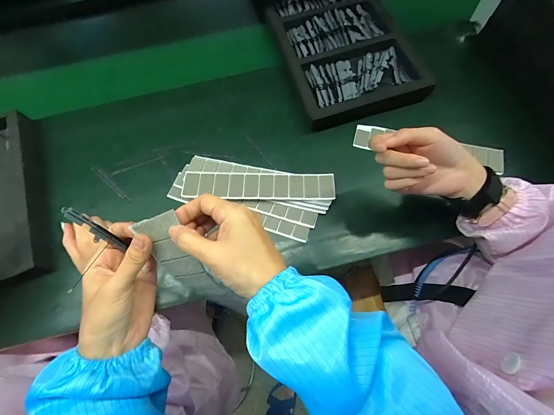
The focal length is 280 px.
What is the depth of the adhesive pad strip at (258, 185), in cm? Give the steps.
Edge pixels: (182, 185), (335, 187)
Real span ≈ 24.4 cm
Span in the image = √((335 − 182)² + (187 − 185)²) = 153 px
Depth = focal length × real span / span in the image = 280 × 24.4 / 153 = 44.7 cm
